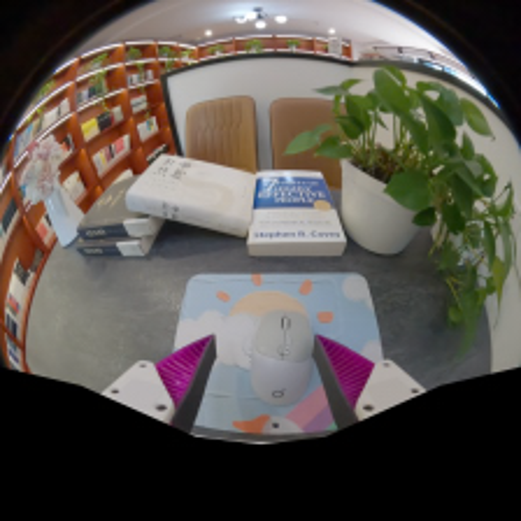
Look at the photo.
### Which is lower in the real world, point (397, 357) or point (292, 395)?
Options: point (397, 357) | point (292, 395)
point (397, 357)

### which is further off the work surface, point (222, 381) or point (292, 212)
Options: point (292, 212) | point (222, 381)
point (292, 212)

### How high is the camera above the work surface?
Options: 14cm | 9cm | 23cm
23cm

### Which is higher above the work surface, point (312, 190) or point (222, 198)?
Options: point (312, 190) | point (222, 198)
point (222, 198)

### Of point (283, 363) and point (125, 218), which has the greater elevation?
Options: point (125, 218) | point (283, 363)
point (125, 218)

